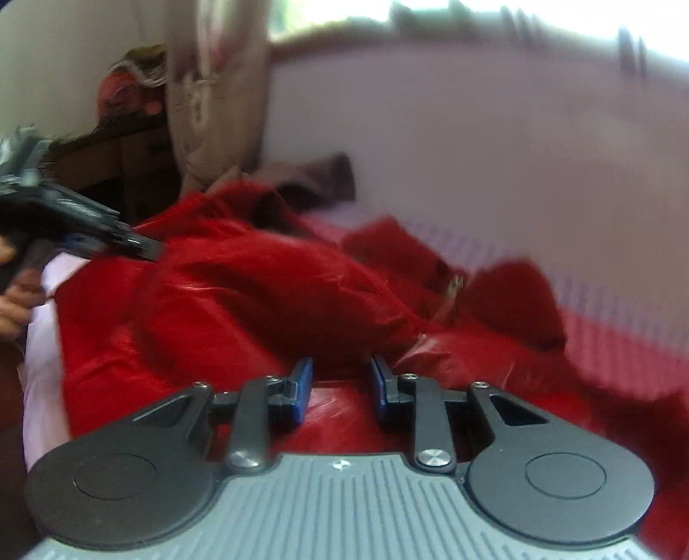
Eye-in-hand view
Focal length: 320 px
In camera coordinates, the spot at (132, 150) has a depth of 84.3 centimetres.
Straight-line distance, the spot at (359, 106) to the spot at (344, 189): 17.0 centimetres.
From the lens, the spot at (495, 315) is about 23.9 centimetres away.
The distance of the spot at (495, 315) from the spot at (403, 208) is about 33.7 centimetres.
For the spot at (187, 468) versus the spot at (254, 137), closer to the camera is the spot at (187, 468).
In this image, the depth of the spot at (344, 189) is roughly 61.6 centimetres.
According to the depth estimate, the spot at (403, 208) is 53.5 centimetres from the camera.
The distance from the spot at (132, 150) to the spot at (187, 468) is 117.7 centimetres.
